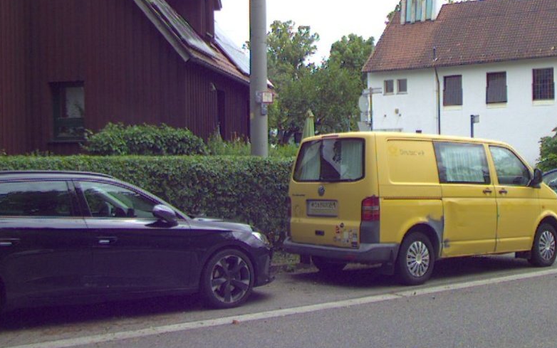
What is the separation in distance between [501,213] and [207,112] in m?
9.37

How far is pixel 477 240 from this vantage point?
33.0 ft

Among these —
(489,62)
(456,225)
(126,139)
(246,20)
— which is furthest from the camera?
(489,62)

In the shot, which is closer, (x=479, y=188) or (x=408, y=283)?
(x=408, y=283)

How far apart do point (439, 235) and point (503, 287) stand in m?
1.24

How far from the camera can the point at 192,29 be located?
18860 millimetres

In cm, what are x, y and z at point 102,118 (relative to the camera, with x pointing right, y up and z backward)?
(-411, 125, -1625)

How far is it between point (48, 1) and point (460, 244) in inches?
450

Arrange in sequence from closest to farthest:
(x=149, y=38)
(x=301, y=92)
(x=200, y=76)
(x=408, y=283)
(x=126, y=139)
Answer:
(x=408, y=283), (x=126, y=139), (x=149, y=38), (x=200, y=76), (x=301, y=92)

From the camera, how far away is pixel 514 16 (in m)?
53.0

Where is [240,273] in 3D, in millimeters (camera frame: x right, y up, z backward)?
(-429, -1062, -7792)

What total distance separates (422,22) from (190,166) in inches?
1982

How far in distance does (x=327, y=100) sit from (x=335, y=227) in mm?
11583

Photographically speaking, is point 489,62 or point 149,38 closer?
point 149,38

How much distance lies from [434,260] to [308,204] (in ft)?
8.48

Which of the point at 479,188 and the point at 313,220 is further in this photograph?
the point at 479,188

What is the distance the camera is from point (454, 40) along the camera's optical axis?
53.7m

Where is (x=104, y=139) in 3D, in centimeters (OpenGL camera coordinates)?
(-362, 68, -1450)

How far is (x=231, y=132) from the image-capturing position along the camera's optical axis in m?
20.1

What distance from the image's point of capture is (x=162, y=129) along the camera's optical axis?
1525cm

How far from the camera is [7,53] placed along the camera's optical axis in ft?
52.5

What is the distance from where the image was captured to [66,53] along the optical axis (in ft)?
53.7

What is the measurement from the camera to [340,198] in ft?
29.8
